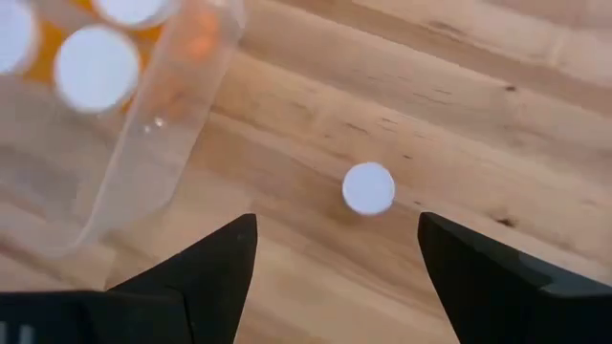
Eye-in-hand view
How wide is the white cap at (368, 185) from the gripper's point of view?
Something like 2.6 cm.
